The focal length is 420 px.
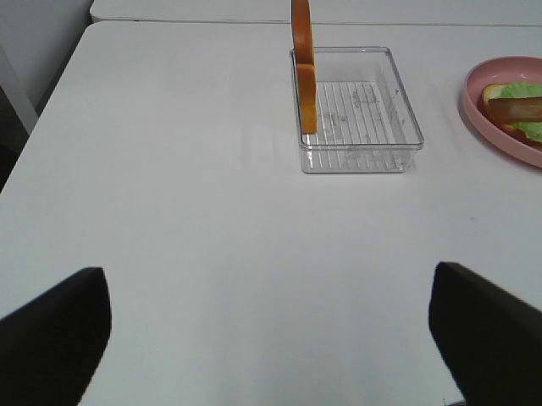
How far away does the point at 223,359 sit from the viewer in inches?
13.46

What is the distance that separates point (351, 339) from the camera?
1.162ft

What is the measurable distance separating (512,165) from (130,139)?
45.3 centimetres

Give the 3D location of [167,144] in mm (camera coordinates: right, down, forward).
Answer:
(-123, -49, 506)

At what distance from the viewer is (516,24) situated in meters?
0.70

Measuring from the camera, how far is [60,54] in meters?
0.65

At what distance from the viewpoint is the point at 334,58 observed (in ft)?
1.87

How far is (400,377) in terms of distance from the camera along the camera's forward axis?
0.34 m

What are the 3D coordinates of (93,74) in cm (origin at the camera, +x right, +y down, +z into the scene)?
(-25.0, -15.7, 59.9)

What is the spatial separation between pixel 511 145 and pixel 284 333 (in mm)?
336

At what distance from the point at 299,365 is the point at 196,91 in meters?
0.38

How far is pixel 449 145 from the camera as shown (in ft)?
1.67

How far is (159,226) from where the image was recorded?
42.8cm

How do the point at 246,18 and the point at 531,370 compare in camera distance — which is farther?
the point at 246,18

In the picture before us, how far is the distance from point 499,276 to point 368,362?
156 mm

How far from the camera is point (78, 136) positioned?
0.51 metres

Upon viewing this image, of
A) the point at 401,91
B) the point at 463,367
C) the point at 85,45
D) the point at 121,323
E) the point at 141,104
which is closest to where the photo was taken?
the point at 463,367

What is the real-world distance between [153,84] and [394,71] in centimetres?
32.3

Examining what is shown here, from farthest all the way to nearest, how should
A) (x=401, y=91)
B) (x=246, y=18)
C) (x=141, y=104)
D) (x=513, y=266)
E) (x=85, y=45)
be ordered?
(x=246, y=18) > (x=85, y=45) > (x=141, y=104) > (x=401, y=91) > (x=513, y=266)

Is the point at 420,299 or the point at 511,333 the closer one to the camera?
the point at 511,333

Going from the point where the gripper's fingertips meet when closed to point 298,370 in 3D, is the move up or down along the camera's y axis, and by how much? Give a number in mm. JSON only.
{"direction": "down", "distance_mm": 117}

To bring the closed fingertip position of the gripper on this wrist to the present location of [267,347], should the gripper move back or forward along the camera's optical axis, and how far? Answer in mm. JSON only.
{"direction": "forward", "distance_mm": 228}

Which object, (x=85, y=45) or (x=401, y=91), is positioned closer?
(x=401, y=91)

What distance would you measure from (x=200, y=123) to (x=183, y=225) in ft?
0.52

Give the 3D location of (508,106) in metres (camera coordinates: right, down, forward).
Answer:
(0.288, -0.094, 0.507)

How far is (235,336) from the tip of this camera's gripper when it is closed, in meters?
0.26

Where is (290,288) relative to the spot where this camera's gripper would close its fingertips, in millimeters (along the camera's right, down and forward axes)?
(20, 63, 264)
